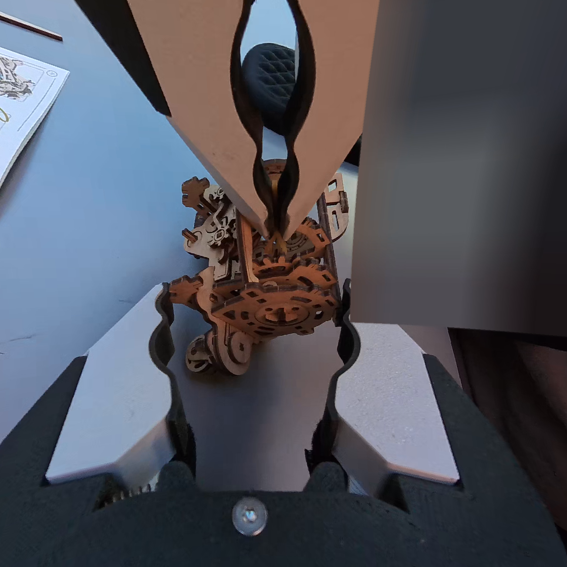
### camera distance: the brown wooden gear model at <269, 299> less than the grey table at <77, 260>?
yep

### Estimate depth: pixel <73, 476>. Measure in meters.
0.05 meters

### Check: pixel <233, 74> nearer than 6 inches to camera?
yep

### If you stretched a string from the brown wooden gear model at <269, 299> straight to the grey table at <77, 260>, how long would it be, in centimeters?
12 centimeters

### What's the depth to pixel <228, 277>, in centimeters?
13 centimeters

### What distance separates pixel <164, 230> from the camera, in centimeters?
19 centimeters

